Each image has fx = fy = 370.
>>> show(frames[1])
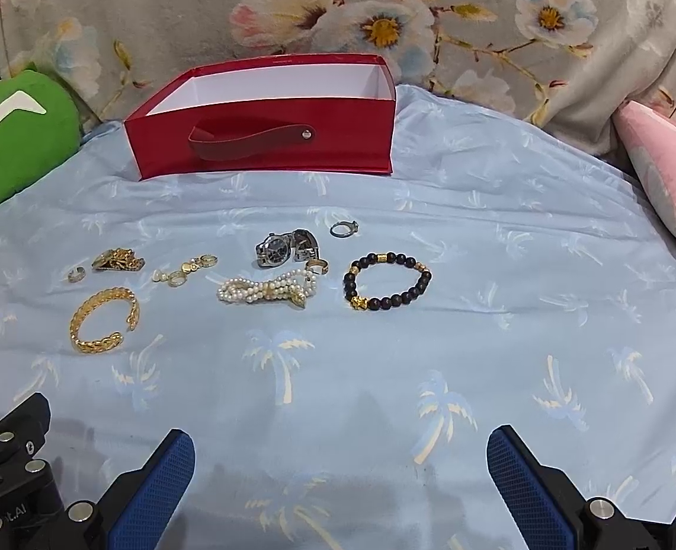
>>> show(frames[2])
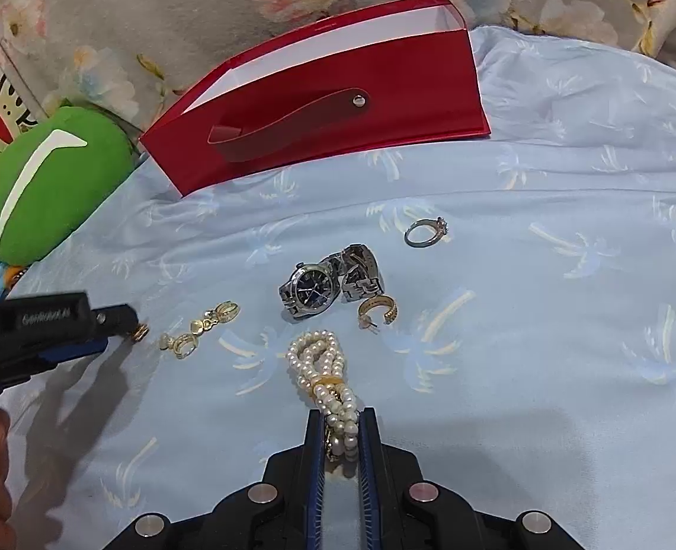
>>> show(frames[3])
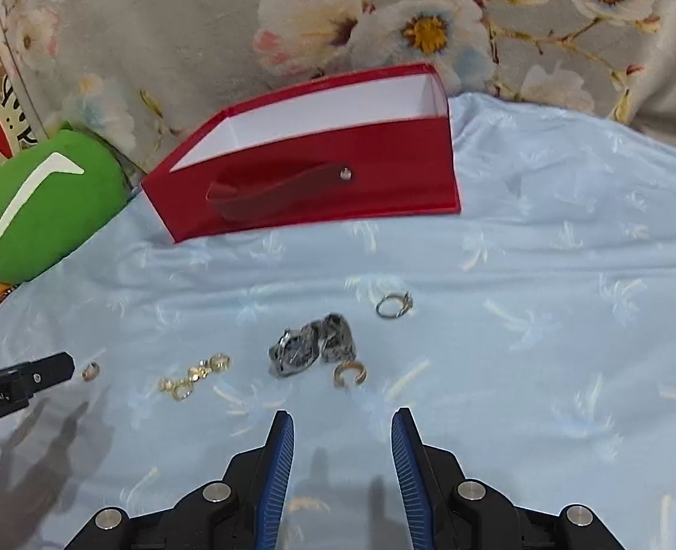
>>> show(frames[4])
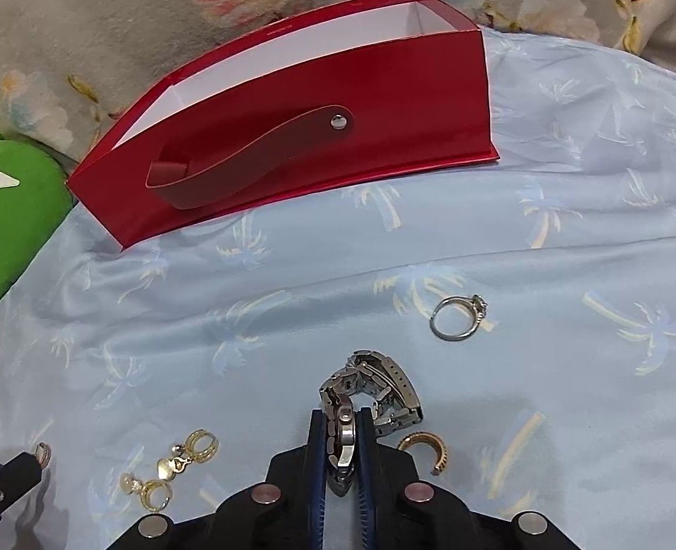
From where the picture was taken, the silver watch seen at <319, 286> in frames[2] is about 7.0 in away.
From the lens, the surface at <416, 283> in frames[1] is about 10.8 in away.
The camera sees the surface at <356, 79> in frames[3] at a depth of 18.7 in.
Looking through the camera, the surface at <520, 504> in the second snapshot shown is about 3.4 in away.
